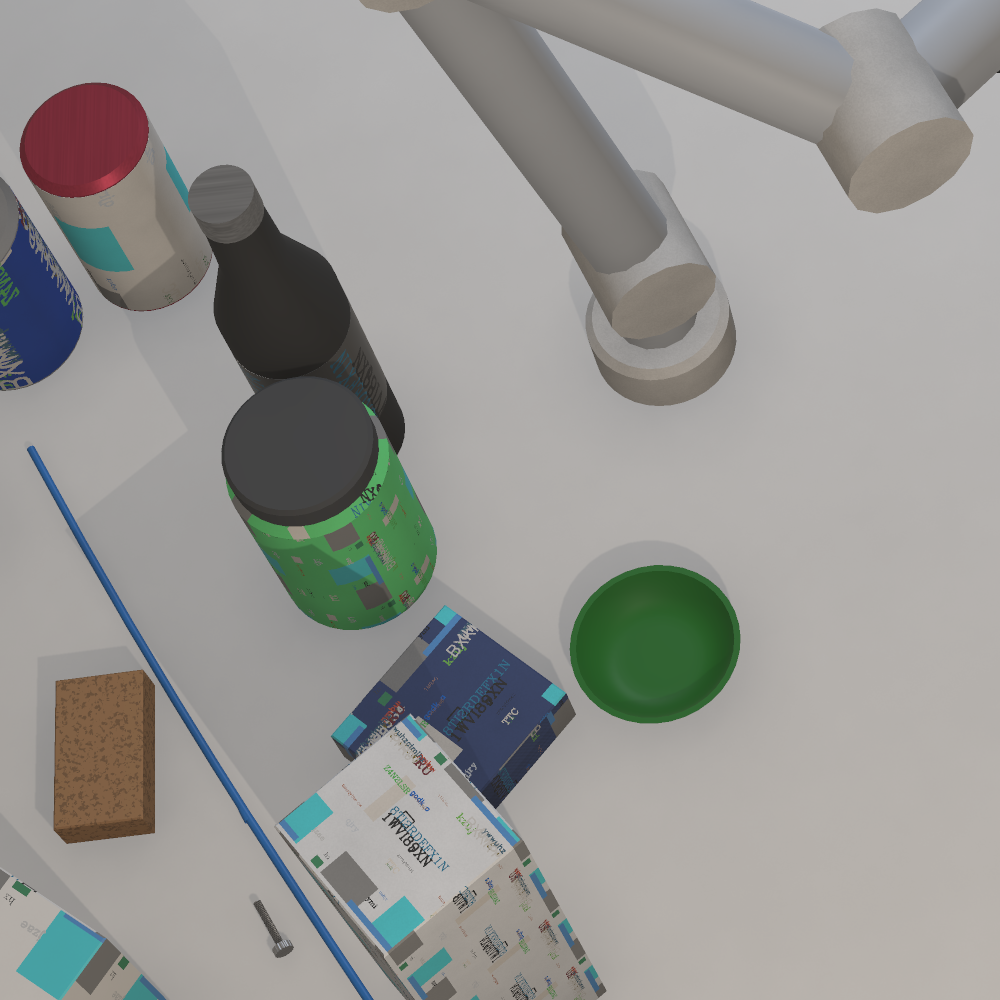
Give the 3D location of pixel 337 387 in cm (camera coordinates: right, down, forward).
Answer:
(-7.4, -5.1, 143.5)

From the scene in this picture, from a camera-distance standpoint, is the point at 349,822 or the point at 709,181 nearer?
the point at 349,822

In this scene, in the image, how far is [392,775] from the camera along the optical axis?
1.266 m

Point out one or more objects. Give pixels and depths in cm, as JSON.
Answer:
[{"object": "can", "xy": [115, 195], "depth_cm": 153.1}, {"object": "jar", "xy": [328, 502], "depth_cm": 141.1}]

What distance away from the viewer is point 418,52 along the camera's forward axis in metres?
1.668

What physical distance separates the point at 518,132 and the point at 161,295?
1.121ft

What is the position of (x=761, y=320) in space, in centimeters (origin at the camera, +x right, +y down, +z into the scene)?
(13.0, -8.9, 155.5)

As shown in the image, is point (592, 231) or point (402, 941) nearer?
point (402, 941)

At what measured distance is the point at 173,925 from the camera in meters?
1.475

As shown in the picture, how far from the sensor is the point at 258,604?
154.1cm

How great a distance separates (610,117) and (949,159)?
42.4 cm

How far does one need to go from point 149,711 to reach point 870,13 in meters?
0.519

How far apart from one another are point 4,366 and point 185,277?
0.103m

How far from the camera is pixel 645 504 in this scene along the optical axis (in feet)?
4.997

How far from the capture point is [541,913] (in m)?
1.306

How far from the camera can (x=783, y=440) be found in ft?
4.999

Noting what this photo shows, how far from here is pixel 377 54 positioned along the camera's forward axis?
167.3cm

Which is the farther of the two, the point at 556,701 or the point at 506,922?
the point at 556,701
